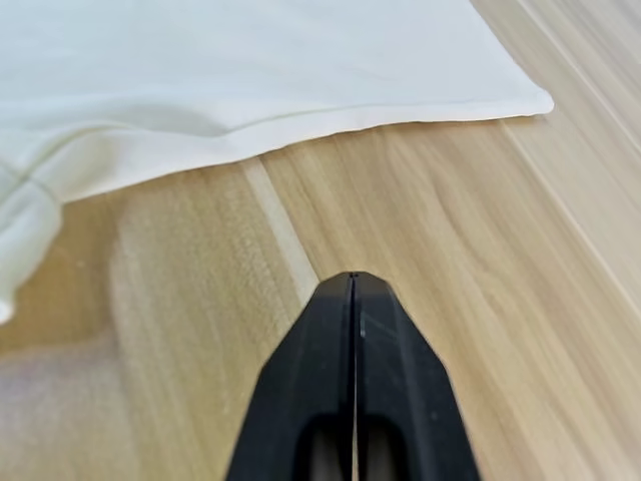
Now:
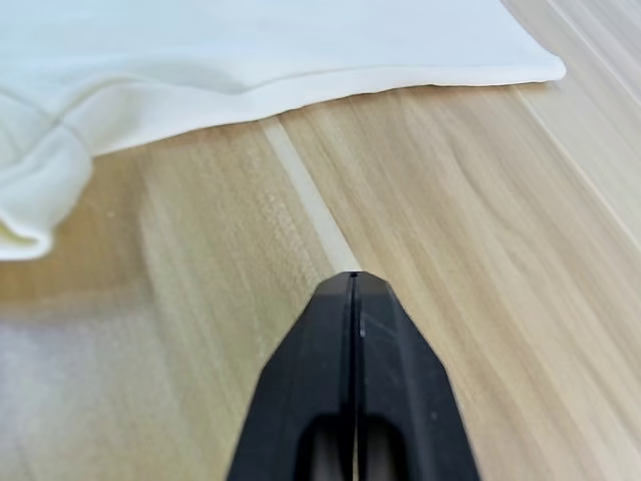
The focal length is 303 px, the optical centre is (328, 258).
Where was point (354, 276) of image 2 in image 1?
on the gripper
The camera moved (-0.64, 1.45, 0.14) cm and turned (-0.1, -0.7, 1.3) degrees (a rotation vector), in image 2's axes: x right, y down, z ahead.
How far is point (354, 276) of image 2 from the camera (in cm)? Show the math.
Same point in image 1: it moves with the camera, so can't triangulate
Depth by eye ≈ 10.2 cm
